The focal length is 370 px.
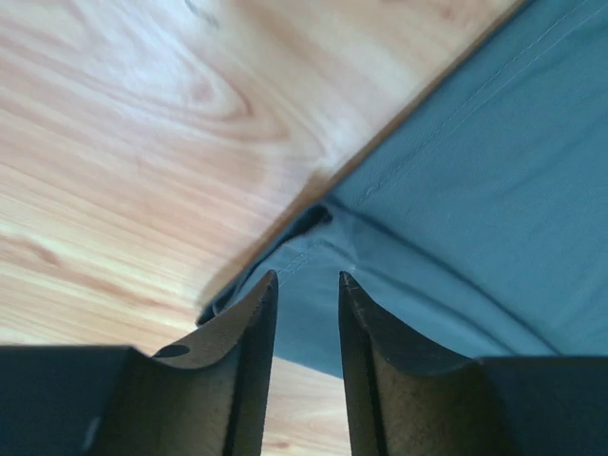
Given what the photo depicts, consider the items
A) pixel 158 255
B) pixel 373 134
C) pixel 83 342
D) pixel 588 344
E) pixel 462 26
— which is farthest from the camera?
pixel 588 344

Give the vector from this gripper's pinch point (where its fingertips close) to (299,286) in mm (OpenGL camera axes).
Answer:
(-5, -11, -63)

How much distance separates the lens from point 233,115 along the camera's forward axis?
0.15 metres

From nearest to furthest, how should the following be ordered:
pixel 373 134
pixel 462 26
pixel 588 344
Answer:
pixel 462 26 → pixel 373 134 → pixel 588 344

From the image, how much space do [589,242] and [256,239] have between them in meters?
0.20

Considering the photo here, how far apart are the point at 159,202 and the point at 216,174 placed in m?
0.03

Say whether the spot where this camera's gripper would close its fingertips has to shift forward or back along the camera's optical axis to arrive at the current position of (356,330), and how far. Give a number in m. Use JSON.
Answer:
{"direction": "back", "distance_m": 0.057}

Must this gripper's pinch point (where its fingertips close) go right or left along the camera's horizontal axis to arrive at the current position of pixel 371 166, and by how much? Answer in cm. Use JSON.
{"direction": "right", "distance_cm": 2.9}

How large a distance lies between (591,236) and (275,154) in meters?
0.19

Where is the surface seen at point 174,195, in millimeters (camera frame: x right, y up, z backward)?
(-61, 16, -166)

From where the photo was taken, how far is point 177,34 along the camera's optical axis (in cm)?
12.7

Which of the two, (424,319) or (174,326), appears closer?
(174,326)

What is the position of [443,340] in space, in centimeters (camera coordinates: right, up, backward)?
(9.5, -7.8, -26.3)

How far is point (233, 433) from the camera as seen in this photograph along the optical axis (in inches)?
2.57

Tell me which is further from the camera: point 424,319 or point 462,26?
point 424,319

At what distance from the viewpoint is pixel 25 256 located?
0.18 metres

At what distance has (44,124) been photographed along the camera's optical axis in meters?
0.14

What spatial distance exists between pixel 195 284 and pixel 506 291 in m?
0.20

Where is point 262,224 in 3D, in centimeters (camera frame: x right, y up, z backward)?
(-2.4, 0.3, -18.3)

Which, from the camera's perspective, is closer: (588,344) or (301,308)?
(301,308)

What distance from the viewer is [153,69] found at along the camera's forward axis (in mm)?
133

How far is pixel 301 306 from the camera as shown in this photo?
0.22 meters

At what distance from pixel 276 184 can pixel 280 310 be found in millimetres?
85

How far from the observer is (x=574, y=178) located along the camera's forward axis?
189 mm

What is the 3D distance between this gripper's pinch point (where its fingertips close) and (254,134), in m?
0.07

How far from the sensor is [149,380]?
3.9 centimetres
